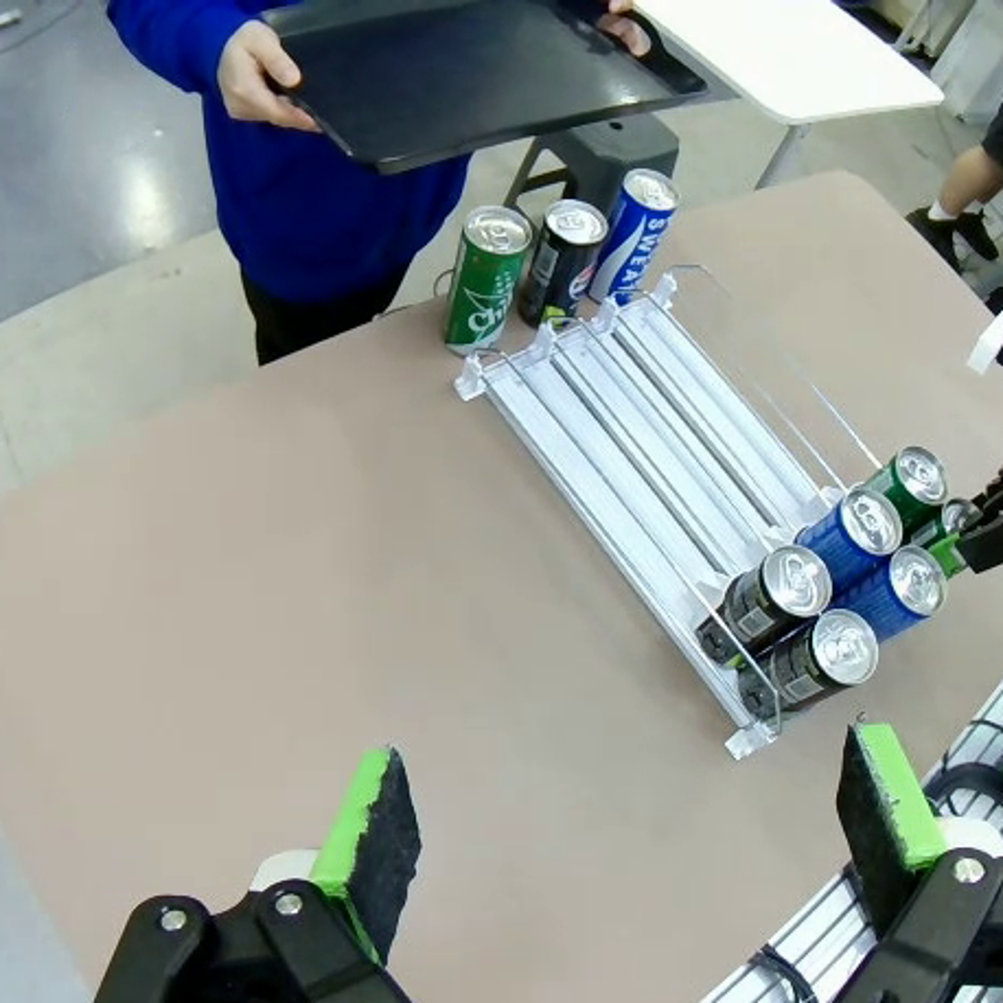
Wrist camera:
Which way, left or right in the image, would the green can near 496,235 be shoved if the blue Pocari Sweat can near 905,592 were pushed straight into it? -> left
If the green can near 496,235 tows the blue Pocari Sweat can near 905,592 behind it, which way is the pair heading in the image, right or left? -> left
